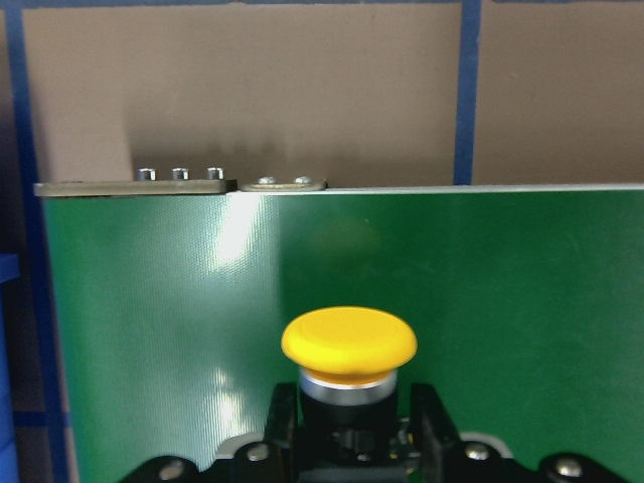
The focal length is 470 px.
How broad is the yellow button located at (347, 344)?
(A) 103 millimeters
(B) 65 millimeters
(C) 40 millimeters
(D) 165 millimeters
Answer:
C
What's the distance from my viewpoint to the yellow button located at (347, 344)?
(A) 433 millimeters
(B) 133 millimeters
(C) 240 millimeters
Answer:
B
